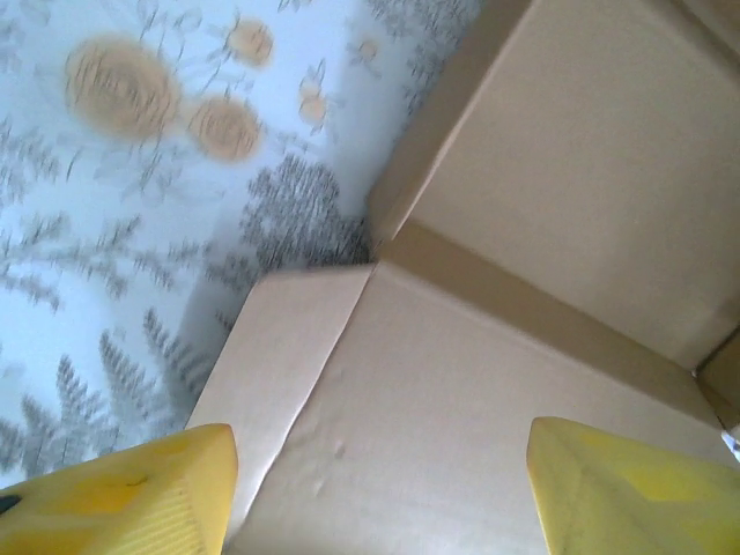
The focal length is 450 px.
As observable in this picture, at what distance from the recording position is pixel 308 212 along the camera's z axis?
0.223 metres

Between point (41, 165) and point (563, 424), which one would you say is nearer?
point (563, 424)

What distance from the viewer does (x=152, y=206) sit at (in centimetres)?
19.2

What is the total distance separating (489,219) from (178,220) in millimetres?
166

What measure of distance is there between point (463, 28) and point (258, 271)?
0.564 feet

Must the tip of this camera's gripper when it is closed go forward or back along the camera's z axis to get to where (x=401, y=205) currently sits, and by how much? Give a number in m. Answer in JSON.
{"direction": "forward", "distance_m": 0.102}

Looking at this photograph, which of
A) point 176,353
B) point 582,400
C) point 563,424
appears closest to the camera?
point 563,424

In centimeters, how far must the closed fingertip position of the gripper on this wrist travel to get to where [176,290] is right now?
14.4

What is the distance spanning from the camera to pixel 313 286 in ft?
0.649

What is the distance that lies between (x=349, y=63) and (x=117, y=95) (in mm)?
105

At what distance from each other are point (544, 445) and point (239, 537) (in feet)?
0.642

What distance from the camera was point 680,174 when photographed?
27.1cm

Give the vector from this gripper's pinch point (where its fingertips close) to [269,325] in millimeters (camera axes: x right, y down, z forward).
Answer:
(-47, -14, 102)

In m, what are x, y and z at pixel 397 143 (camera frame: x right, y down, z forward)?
(0.012, -0.071, 0.239)

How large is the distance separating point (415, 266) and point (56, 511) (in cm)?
16.9

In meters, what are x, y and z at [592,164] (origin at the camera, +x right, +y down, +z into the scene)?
(0.127, -0.066, 0.260)

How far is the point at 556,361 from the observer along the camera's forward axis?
235mm

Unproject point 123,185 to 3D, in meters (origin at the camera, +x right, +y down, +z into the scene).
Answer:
(-0.104, -0.038, 0.186)

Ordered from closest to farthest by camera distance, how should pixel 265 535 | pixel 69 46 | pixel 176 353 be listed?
1. pixel 69 46
2. pixel 176 353
3. pixel 265 535

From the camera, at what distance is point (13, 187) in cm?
16.9

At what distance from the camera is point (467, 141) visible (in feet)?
0.799

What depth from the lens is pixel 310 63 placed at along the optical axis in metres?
0.211

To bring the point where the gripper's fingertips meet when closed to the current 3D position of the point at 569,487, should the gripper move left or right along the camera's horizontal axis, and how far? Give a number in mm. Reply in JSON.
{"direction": "right", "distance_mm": 31}

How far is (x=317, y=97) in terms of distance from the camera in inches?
8.49

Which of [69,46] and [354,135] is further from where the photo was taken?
[354,135]

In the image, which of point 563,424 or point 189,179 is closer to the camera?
point 563,424

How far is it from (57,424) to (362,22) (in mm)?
230
